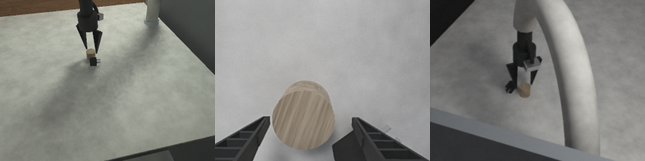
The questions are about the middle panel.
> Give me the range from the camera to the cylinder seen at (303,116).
approx. 131 mm
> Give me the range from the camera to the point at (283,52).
approx. 161 mm
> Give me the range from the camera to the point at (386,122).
approx. 174 mm
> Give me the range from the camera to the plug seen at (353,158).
approx. 140 mm
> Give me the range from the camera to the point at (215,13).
approx. 154 mm
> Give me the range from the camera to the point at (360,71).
approx. 166 mm
